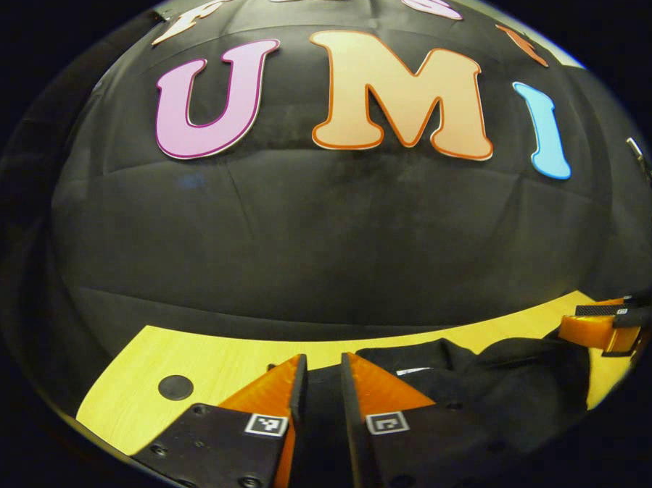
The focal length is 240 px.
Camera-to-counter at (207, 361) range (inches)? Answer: around 9.2 inches
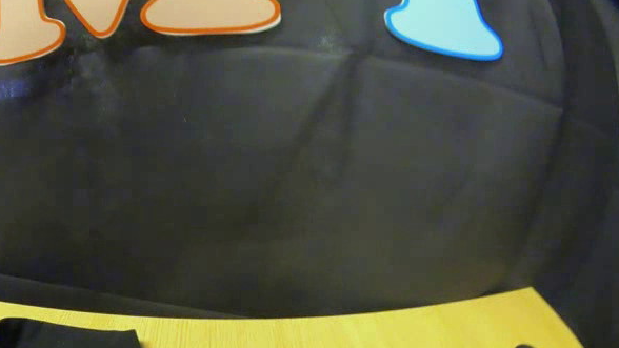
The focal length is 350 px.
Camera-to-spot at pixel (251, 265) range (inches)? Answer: around 15.3 inches
